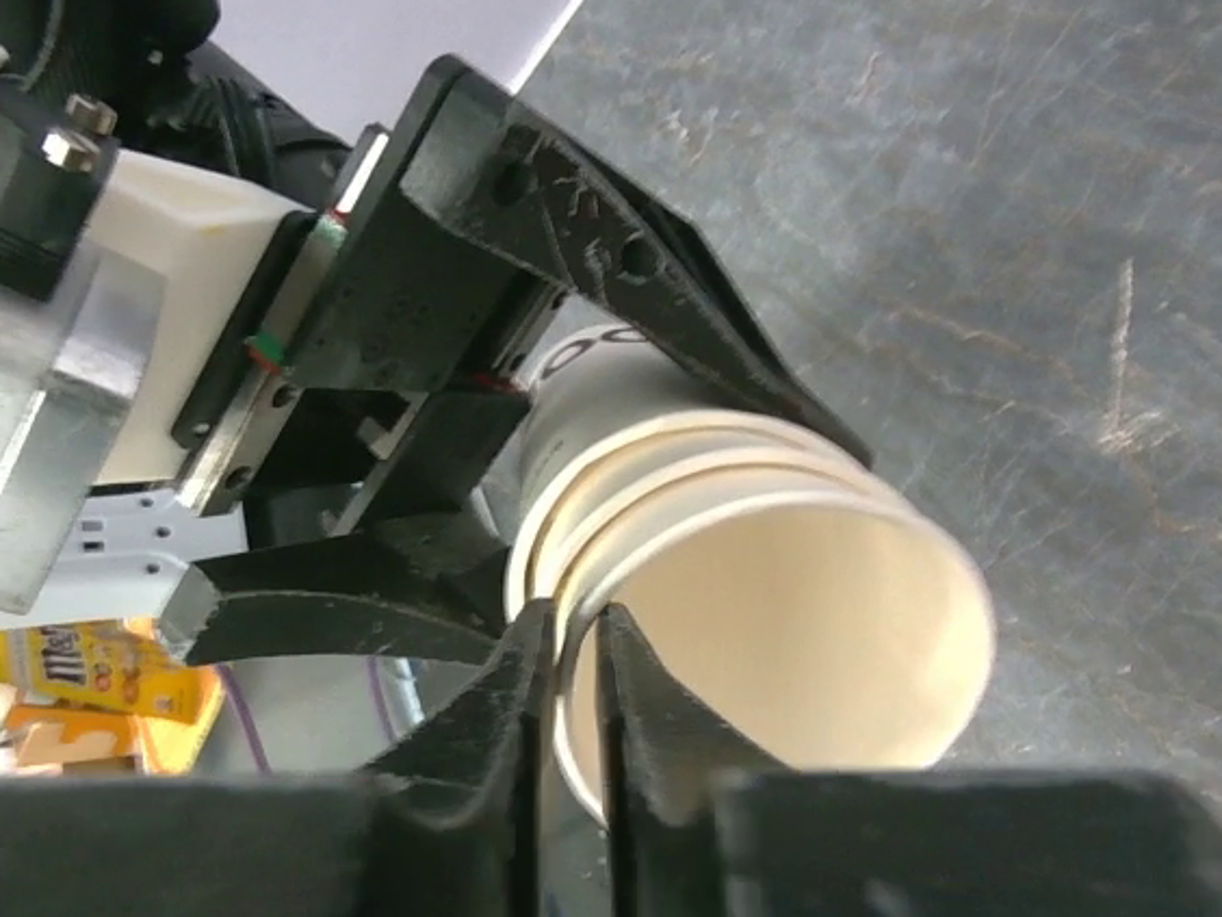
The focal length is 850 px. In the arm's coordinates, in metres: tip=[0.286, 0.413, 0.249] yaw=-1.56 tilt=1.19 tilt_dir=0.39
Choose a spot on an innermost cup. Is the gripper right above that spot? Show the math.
Innermost cup: at (833, 629)
Spot straight below the gripper: (763, 627)
Gap right in the image ≈ 0.014 m
Gap up in the image ≈ 0.000 m
Image right, in the arm's axes = (cos(yaw), sin(yaw)) = (cos(-1.56), sin(-1.56)) = (0.011, -1.000)
Image up, in the arm's axes = (-sin(yaw), cos(yaw)) = (1.000, 0.011)
Move = gap right · image right + gap up · image up = 0.014 · (0.011, -1.000) + 0.000 · (1.000, 0.011) = (0.000, -0.014) m
Target = tip + move = (0.286, 0.413) + (0.000, -0.014) = (0.286, 0.399) m
Length of the move = √(0.000² + (-0.014)²) = 0.014 m
Lined up (within 0.02 m)? 0.014 < 0.02, so yes
